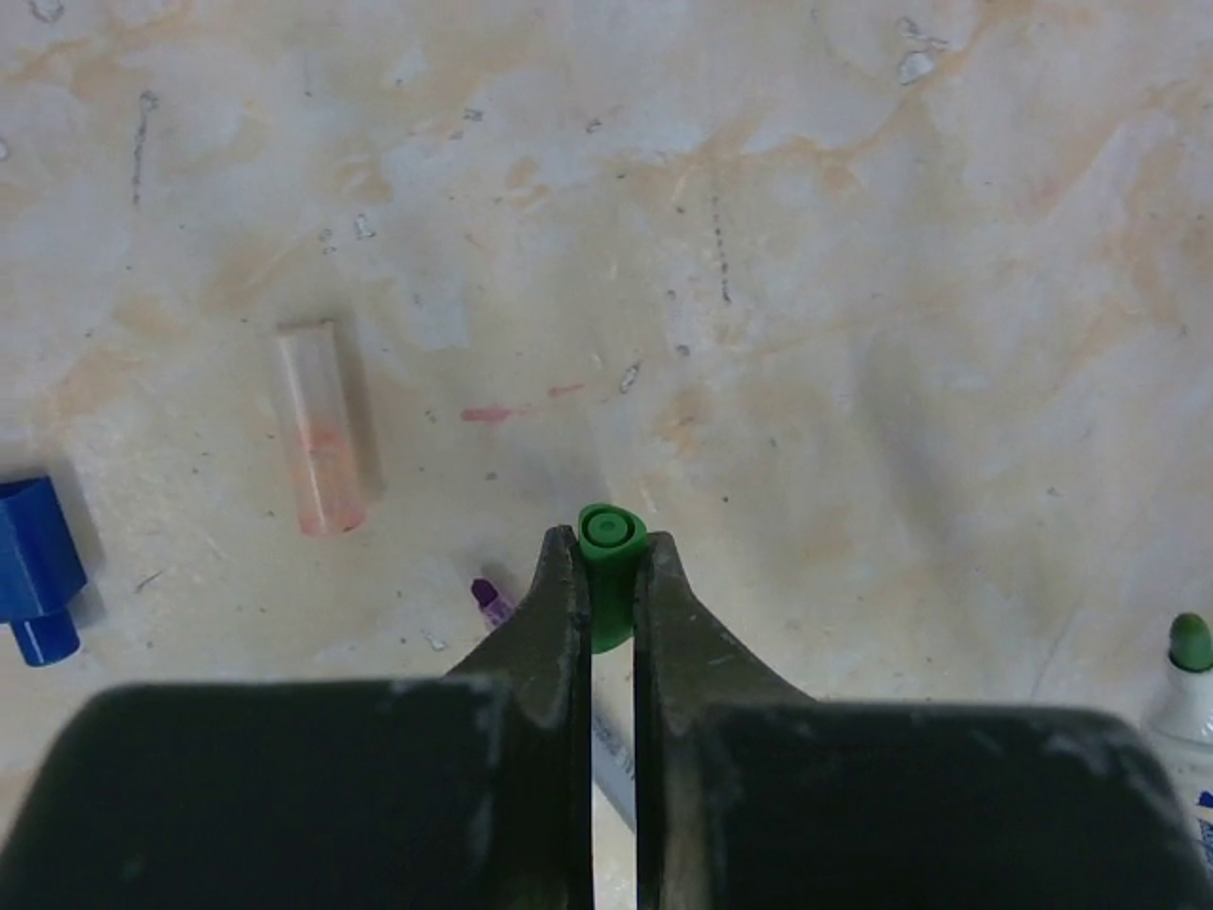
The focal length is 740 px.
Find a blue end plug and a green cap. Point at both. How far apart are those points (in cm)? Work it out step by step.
Blue end plug: pixel (44, 577), depth ≈ 13.2 cm
Green cap: pixel (613, 539), depth ≈ 13.0 cm
Offset in the image plane ≈ 10.3 cm
Depth offset = 13.2 − 13.0 = 0.2 cm
Distance = √(offset in the image plane² + depth offset²) = √(10.3² + 0.2²) = 10.3 cm
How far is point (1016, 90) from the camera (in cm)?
15.5
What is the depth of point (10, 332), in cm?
12.7
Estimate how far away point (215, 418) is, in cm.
13.9
